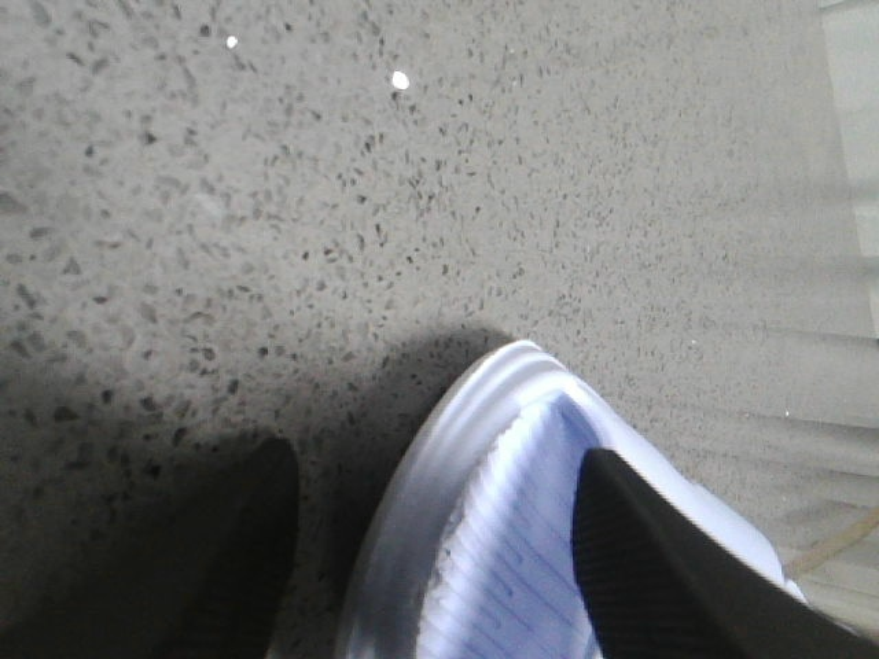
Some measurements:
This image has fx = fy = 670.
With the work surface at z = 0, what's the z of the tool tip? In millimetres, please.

28 mm

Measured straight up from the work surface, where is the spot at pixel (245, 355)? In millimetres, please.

0 mm

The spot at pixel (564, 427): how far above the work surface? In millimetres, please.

22 mm

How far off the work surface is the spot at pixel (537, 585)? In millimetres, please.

24 mm

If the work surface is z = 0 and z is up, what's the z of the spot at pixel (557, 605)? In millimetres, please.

26 mm

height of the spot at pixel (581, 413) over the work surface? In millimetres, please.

27 mm

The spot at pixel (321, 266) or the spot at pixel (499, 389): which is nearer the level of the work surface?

The spot at pixel (321, 266)

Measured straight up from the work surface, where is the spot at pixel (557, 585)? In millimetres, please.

25 mm

